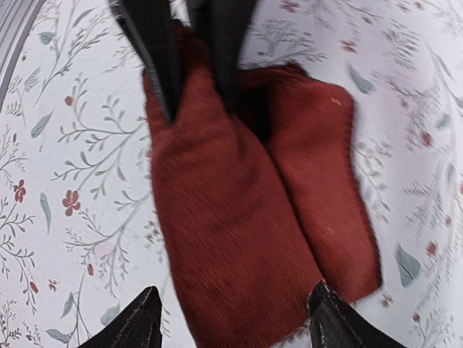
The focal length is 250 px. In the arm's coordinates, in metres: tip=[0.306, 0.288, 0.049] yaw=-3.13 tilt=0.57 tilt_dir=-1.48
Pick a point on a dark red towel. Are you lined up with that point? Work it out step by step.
Dark red towel: at (307, 112)
Where the gripper would land: (235, 298)
Gap right in the picture ≈ 0.038 m
Gap up in the picture ≈ 0.084 m
Picture right, in the arm's axes = (cos(yaw), sin(yaw)) = (cos(-3.13), sin(-3.13)) = (-1.000, -0.012)
Picture up, in the arm's axes = (-sin(yaw), cos(yaw)) = (0.012, -1.000)
Move = gap right * picture right + gap up * picture up = 0.038 * (-1.000, -0.012) + 0.084 * (0.012, -1.000) = (-0.037, -0.084) m
Target = tip + move = (0.306, 0.288) + (-0.037, -0.084) = (0.269, 0.204) m
Distance to move = sqrt((-0.037)^2 + (-0.084)^2) = 0.092 m
Lined up (within 0.02 m)? 0.092 >= 0.02, so no
